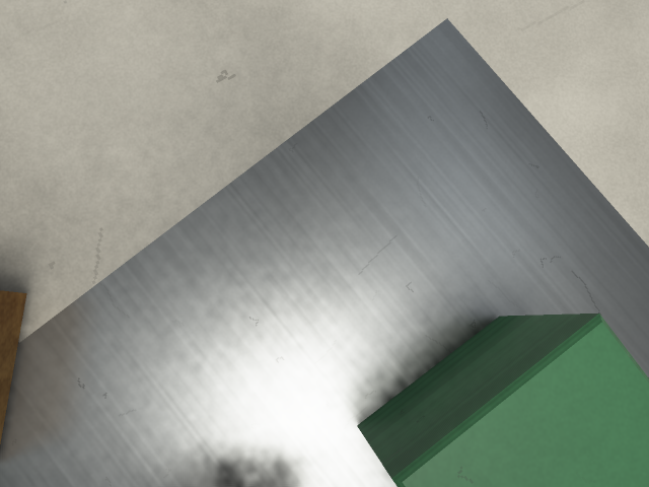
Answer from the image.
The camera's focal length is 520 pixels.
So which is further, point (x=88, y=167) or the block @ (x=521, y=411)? point (x=88, y=167)
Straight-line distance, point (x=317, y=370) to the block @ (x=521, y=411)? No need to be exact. ~5 cm
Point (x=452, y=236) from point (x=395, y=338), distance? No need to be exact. ~3 cm
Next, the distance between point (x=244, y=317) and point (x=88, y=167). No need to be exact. ~5 cm
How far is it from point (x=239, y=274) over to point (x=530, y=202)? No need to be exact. ~8 cm
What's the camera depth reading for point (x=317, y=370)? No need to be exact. ~12 cm
